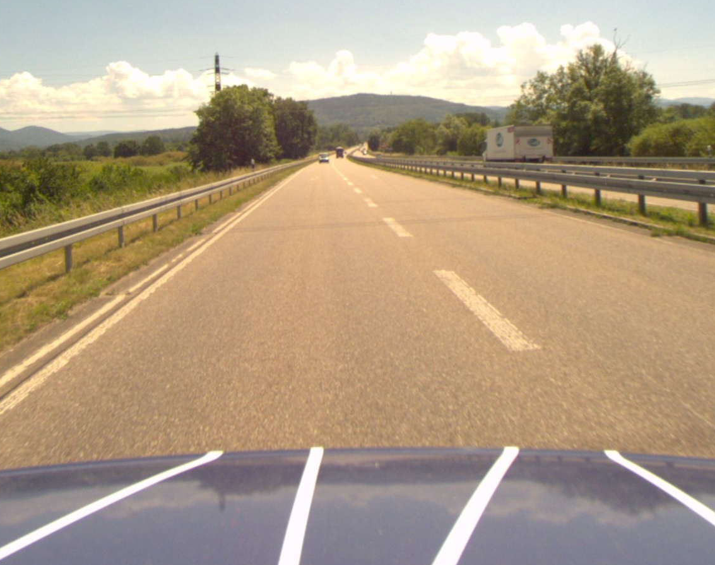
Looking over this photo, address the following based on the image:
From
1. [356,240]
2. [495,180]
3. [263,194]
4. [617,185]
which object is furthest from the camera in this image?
[495,180]

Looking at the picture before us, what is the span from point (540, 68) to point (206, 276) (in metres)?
75.9

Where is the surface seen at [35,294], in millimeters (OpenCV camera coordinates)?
(-3945, 155, 6906)

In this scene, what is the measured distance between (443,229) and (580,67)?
2352 inches

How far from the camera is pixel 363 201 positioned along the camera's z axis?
19.0 meters

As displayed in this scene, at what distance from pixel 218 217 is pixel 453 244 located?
21.1 feet

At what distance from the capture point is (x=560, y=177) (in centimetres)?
1589

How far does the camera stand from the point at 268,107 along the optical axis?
5526cm

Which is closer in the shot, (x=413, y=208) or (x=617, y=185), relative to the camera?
(x=617, y=185)

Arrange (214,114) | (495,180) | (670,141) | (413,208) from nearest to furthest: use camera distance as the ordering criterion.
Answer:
(413,208), (495,180), (670,141), (214,114)

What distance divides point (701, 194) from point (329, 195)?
44.5ft

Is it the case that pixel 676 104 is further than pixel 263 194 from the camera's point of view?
Yes

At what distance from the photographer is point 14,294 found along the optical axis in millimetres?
7148

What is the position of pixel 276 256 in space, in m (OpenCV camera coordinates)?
(-1.34, -0.43, 9.34)

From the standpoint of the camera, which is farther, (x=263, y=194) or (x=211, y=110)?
(x=211, y=110)

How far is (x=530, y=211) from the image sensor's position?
1487 centimetres

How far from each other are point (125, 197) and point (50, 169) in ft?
33.2

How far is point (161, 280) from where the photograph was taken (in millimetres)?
7821

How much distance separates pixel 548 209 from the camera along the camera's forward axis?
1468 cm

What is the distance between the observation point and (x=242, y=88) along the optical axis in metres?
63.5

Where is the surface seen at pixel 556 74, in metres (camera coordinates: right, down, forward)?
(22.90, -23.82, 64.76)

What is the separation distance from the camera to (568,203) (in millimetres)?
15450

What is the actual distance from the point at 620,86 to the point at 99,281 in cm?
6011
